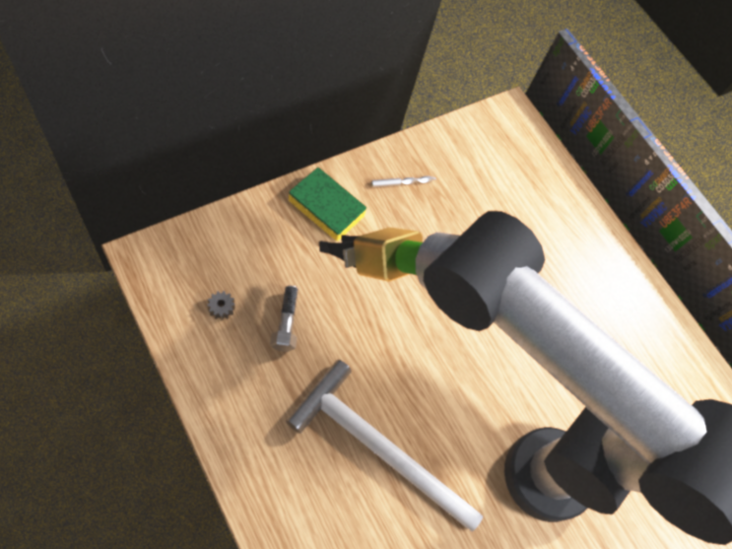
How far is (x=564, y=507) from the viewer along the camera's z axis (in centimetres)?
89.9

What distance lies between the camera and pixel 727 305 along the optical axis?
107.9 centimetres

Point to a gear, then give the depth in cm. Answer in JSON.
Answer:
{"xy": [221, 309], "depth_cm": 96.0}

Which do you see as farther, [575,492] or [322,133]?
[322,133]

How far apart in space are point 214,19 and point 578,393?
810mm

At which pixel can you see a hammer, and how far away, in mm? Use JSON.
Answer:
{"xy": [376, 443], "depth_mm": 907}

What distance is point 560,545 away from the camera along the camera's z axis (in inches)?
35.89

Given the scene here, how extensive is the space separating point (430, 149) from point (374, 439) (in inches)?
19.72

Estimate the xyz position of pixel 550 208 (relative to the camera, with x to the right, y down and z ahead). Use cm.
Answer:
(30.5, -10.9, 113.8)

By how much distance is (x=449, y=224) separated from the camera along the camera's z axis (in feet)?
3.596

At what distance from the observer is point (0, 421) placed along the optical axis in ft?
4.723

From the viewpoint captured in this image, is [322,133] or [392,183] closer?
[392,183]

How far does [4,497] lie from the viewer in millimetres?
1381

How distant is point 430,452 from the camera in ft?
3.076

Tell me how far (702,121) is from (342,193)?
4.997 ft

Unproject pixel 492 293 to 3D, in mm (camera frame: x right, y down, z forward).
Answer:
(130, 19, 708)

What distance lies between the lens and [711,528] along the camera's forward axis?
2.090 ft

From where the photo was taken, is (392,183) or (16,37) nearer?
(16,37)

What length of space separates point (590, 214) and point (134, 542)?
1080 millimetres

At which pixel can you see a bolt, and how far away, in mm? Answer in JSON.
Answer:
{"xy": [286, 322], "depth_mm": 959}
